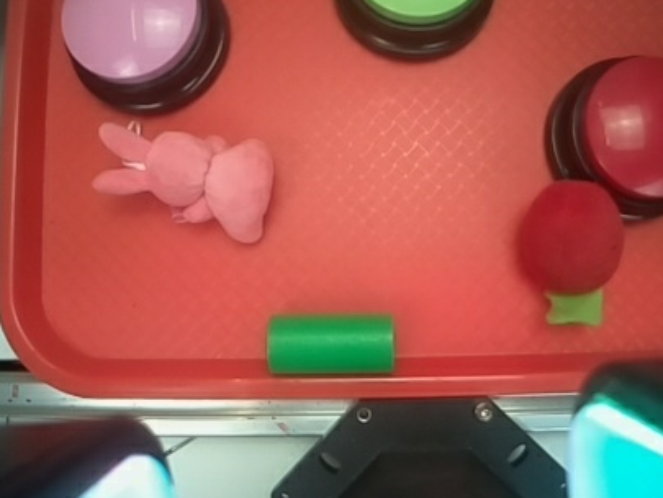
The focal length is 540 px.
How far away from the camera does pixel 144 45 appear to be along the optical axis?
0.269m

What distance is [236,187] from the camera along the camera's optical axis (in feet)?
0.877

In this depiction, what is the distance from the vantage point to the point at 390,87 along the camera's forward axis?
291mm

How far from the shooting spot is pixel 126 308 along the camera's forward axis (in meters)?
0.290

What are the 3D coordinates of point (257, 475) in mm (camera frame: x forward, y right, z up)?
(284, -39, -119)

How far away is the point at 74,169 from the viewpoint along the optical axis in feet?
0.977

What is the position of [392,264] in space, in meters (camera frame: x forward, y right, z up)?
(0.285, 0.032, -0.008)

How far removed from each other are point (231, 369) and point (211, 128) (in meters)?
0.127

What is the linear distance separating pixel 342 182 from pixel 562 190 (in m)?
0.111

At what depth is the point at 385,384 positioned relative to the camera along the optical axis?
0.871 feet

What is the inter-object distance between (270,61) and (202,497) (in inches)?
9.26

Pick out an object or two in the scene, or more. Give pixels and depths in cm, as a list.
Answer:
- pink plush rabbit (195, 177): 27.0 cm
- green cylinder (329, 343): 25.7 cm
- pink button (131, 17): 26.8 cm
- red tray (423, 330): 28.1 cm
- red button (649, 131): 24.1 cm
- plush strawberry (570, 235): 24.0 cm

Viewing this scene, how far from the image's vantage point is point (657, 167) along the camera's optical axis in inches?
9.49

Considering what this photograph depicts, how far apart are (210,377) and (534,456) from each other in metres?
0.167

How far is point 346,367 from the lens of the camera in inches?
10.24
